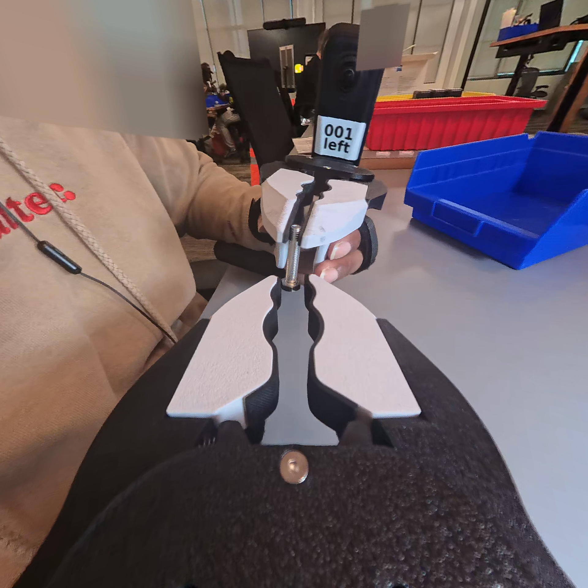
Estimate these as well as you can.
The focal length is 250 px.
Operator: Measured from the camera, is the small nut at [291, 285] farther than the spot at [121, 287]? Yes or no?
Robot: no
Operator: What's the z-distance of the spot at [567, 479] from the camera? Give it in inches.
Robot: That's 6.0 inches.
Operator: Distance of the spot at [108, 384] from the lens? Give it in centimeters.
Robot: 16.5 centimeters.
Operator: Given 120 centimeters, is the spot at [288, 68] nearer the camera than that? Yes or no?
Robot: no
